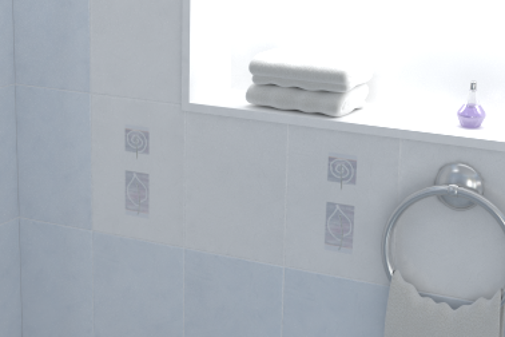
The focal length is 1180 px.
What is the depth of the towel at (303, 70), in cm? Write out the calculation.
Endpoints: (249, 64), (372, 74)
Physical span ~ 26.9 cm
Span in pixels = sqrt((372 - 249)**2 + (74 - 64)**2) = 123 px
Depth = focal length * physical span / span in pixels = 1180 * 26.9 / 123 = 258.1 cm
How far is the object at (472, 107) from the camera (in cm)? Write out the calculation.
Endpoints: (477, 85), (459, 124)
Physical span ~ 8.7 cm
Span in pixels = sqrt((477 - 459)**2 + (124 - 85)**2) = 43 px
Depth = focal length * physical span / span in pixels = 1180 * 8.7 / 43 = 238.7 cm
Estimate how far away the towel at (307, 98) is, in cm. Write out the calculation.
Endpoints: (247, 100), (366, 100)
Physical span ~ 26.1 cm
Span in pixels = 366 - 247 = 119 px
Depth = focal length * physical span / span in pixels = 1180 * 26.1 / 119 = 258.8 cm
